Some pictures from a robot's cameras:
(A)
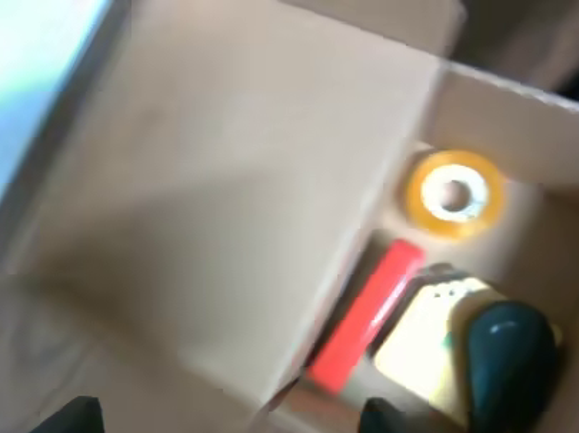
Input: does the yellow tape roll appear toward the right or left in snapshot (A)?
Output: right
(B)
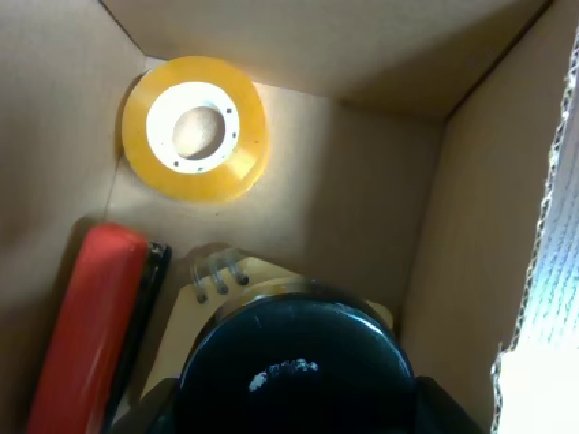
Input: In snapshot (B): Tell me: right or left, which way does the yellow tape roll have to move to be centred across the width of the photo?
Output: right
